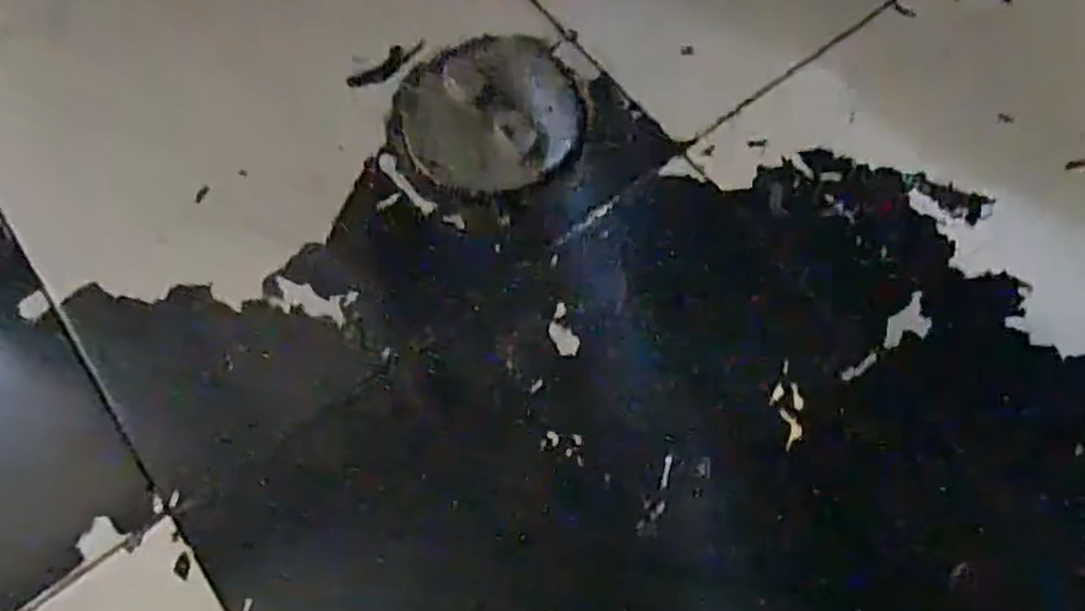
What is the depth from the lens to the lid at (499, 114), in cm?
53.8
